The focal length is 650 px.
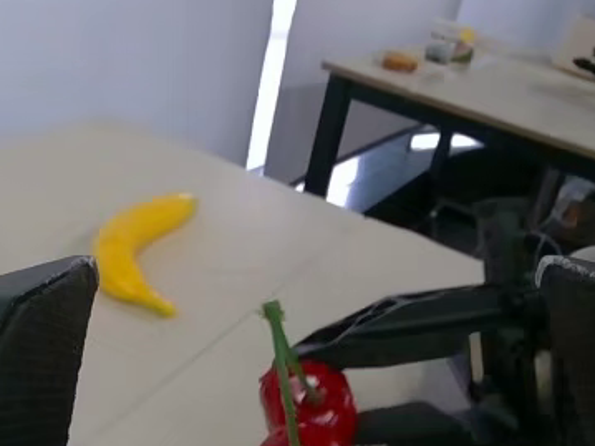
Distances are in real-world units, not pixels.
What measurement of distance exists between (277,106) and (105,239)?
0.959 m

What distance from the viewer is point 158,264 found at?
55.2 centimetres

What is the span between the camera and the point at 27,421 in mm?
72

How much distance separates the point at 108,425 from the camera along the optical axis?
385 millimetres

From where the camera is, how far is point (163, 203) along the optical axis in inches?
24.02

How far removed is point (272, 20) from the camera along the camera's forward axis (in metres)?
1.328

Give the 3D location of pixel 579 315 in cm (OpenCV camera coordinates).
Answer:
(3.9, 1.3, 9.3)

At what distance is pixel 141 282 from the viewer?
0.498m

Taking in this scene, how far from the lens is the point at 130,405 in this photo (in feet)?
1.319

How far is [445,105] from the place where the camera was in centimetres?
132.6

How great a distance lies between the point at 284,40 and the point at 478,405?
1267 millimetres

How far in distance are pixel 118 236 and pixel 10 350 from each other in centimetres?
48.3

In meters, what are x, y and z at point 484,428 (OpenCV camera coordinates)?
(0.056, 0.061, 0.197)

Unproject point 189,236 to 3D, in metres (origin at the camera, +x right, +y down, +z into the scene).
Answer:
(-0.101, 0.012, 0.608)

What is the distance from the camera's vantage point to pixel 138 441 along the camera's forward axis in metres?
0.377
